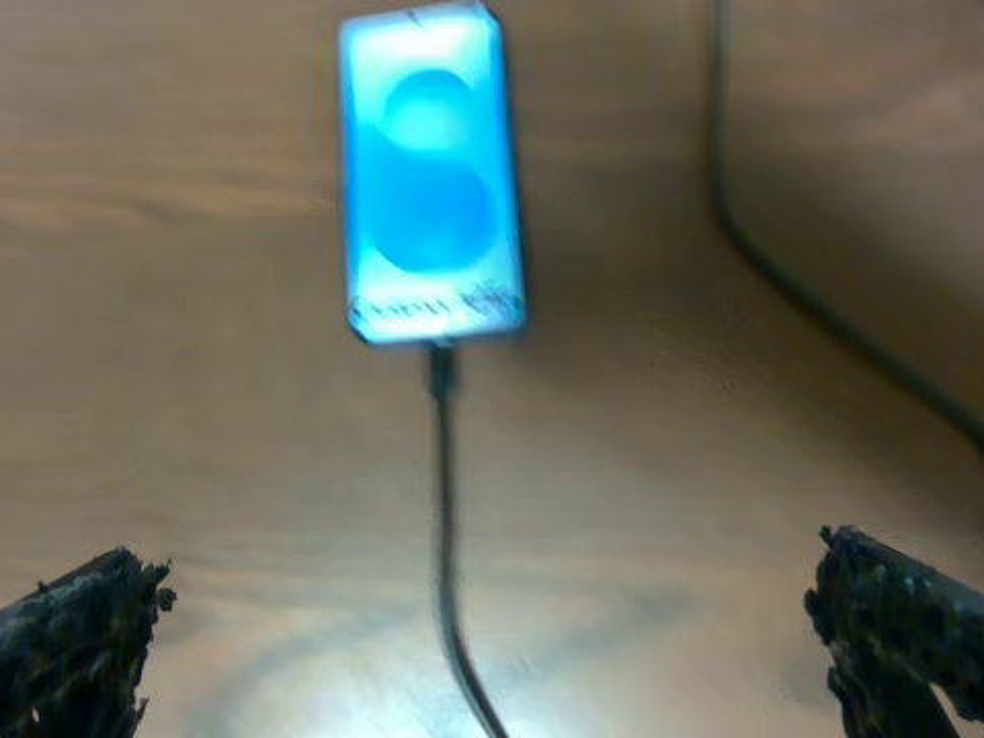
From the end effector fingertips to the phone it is nine inches.
